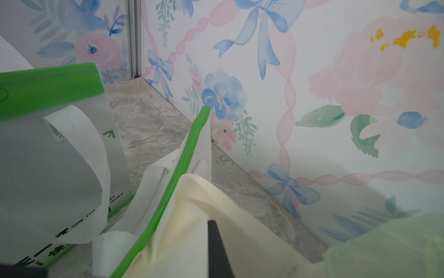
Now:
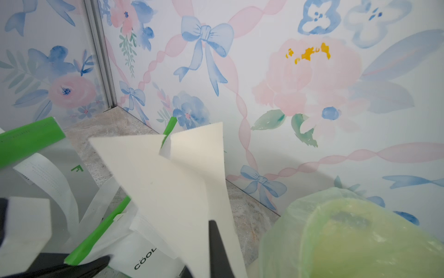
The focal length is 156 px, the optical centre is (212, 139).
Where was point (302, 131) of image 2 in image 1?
[362, 136]
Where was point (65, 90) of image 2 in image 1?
[91, 48]
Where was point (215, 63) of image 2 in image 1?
[270, 39]
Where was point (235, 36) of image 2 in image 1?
[306, 7]
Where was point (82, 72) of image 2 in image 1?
[111, 32]
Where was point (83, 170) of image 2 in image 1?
[114, 136]
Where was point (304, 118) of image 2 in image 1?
[370, 121]
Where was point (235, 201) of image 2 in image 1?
[257, 200]
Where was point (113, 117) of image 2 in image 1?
[137, 87]
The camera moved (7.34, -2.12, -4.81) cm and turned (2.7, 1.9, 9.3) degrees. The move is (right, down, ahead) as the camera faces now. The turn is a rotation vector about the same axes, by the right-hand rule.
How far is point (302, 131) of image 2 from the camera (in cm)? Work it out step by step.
Match in image 1: (362, 136)
Lens distortion: small
Without the rotation = (362, 136) rotated by (-2.7, -1.9, -9.3) degrees = (350, 120)
Disparity in x = 350 − 302 = 48 px
Pixels from centre = 350 − 212 = 138 px
Depth = (focal length × move right − pixels from centre × move ahead) / disparity = (156 × 7.34 − 138 × (-4.81)) / 48 = (1145.04 − (-663.78)) / 48 = 1808.82 / 48 = 37.7 cm
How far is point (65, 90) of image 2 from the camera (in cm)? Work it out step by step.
Match in image 1: (91, 48)
Lens distortion: small, but non-square pixels can throw off triangulation
Depth ≈ 53.5 cm
